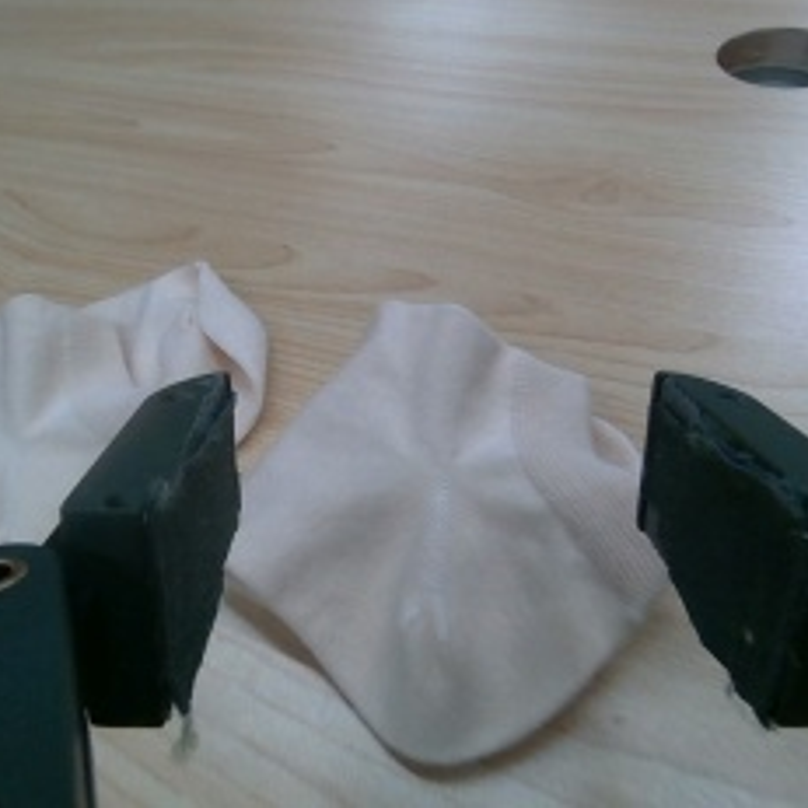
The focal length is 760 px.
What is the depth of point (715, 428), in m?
0.09
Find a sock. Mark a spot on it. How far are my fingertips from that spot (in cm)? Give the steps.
Where the fingertips would meet: at (440, 432), depth ≈ 11.2 cm
Sock: at (445, 554), depth ≈ 16.4 cm
Ahead = object depth − fingertip depth = 16.4 − 11.2 = 5.2 cm
Right of the fingertips ≈ 0.5 cm
Down from the fingertips ≈ 2.9 cm
Straight-line distance = √(ahead² + right² + down²) = √(5.2² + 0.5² + 2.9²) = 6.0 cm
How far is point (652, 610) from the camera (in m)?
0.16
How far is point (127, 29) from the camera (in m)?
0.41
